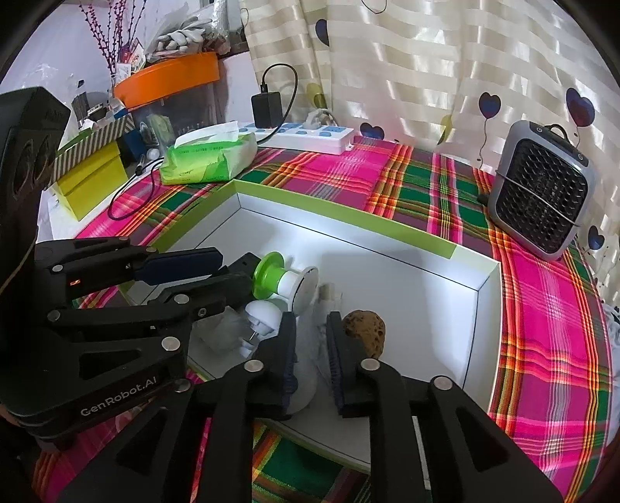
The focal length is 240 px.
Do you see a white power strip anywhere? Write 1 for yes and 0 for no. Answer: 1
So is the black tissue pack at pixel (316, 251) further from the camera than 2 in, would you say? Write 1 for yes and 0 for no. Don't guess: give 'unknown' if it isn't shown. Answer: unknown
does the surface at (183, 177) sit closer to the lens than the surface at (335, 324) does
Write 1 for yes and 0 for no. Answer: 0
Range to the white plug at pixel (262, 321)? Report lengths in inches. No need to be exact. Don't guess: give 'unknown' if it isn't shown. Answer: ~5 in
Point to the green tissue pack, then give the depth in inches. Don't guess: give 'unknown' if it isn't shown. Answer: (209, 155), 11 in
